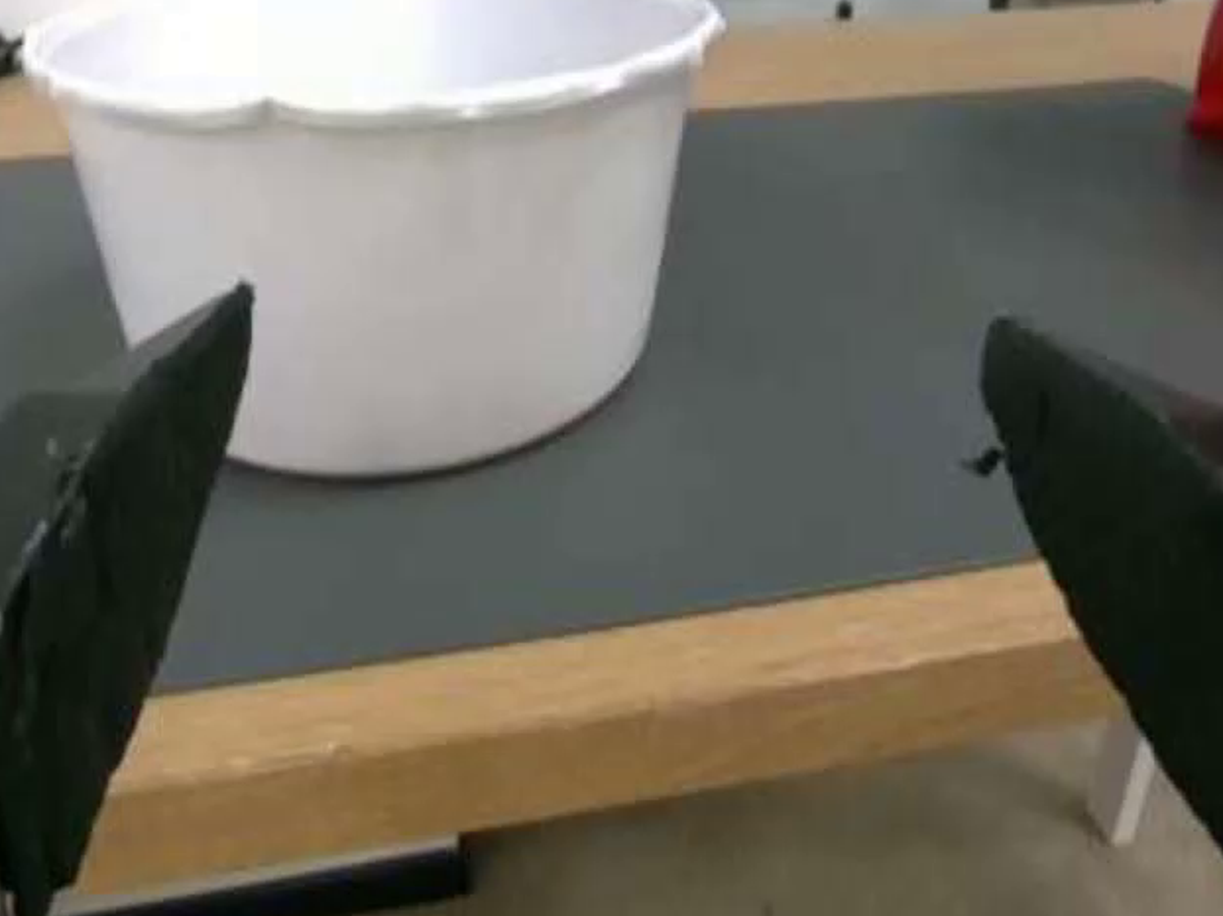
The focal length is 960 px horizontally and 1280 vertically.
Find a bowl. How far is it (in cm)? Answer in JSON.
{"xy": [384, 207], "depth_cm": 25.0}
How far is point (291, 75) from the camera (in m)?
0.42
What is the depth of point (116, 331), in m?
0.37
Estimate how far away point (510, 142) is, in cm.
25.1
